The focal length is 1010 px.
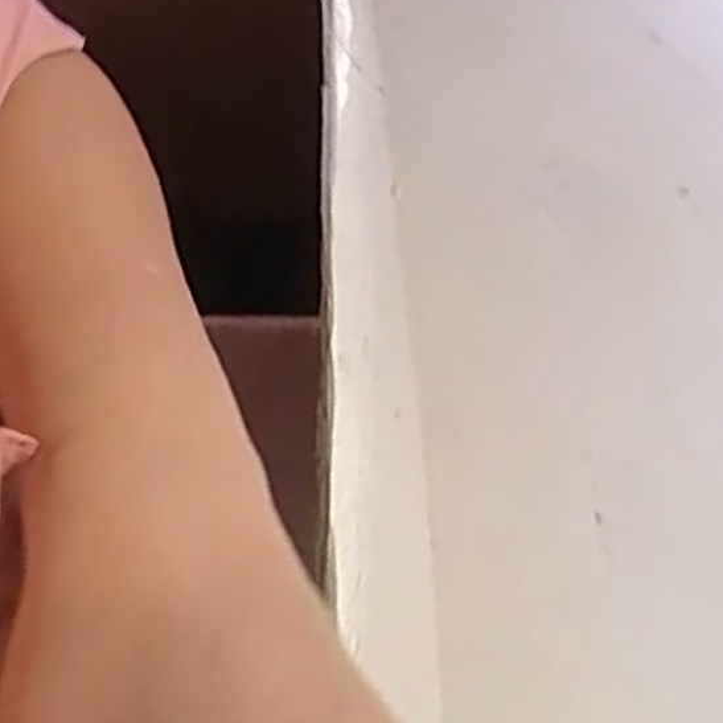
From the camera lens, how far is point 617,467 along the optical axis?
11.21 inches

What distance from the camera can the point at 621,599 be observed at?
0.27 metres

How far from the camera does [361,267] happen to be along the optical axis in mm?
324

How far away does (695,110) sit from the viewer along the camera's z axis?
392 mm

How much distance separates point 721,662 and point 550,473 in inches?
2.31

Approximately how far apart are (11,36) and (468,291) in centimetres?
16.1

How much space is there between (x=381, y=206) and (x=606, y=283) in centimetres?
7.8

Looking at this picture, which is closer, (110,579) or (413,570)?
(110,579)

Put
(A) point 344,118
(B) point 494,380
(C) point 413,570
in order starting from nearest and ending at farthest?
1. (C) point 413,570
2. (B) point 494,380
3. (A) point 344,118

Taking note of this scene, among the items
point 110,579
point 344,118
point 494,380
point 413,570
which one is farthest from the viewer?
point 344,118

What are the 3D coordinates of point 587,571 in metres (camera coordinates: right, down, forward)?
(0.057, 0.053, 0.271)

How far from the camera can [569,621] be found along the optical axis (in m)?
0.26

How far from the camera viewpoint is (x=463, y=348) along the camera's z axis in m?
0.30

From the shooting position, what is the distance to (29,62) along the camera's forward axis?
0.962 feet

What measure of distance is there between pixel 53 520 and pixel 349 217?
183 millimetres

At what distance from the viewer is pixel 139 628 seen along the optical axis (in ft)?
0.54

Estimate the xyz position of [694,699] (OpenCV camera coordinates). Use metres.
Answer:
(0.075, 0.076, 0.248)

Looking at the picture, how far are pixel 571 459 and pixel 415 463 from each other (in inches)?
1.67

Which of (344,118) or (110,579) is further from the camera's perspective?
(344,118)

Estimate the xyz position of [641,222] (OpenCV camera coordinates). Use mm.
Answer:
(93, -47, 345)

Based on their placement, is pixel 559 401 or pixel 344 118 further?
pixel 344 118

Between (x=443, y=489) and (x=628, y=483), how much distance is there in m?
0.05

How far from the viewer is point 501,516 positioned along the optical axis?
0.902 feet
